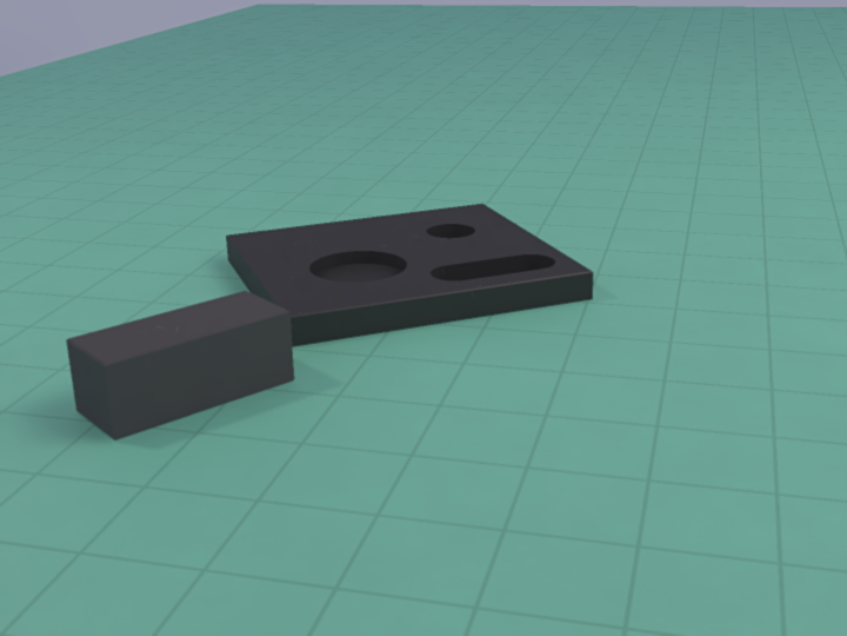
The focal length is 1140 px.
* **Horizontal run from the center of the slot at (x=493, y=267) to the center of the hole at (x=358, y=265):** 6.6 cm
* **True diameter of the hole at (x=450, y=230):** 2.7 cm
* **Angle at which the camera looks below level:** 21 deg
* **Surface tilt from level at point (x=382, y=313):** 90 deg
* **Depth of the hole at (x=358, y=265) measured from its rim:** 0.7 cm
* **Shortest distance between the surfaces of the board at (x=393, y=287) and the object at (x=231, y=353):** 1.8 cm
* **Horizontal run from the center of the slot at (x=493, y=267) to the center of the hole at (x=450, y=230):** 6.5 cm
